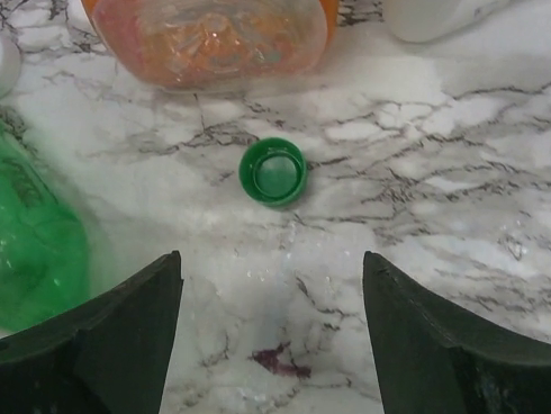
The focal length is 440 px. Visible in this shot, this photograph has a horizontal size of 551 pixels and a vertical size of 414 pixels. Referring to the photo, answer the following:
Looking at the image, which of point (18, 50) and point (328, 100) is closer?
point (328, 100)

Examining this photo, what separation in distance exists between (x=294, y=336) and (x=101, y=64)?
0.175 metres

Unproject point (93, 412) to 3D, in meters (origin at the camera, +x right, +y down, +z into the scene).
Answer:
(-0.034, 0.038, 0.082)

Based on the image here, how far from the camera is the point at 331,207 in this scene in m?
0.201

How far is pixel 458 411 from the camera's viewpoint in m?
0.062

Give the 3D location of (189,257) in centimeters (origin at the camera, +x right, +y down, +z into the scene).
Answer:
(-4.1, 2.4, 21.1)

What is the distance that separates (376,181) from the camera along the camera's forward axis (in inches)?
7.82

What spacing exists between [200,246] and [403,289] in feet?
0.415

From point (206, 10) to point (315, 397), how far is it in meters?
0.164

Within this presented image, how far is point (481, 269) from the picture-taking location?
0.183 metres

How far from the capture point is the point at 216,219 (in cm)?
21.1

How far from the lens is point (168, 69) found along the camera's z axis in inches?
7.84

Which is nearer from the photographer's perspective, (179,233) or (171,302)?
(171,302)

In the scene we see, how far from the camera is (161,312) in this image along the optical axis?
124 mm

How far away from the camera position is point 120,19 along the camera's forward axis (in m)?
0.171

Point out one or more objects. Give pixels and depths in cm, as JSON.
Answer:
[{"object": "dark green cap", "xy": [272, 171], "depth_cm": 20.4}]

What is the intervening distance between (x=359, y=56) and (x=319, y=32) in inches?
1.49

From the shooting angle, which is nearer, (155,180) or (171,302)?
(171,302)
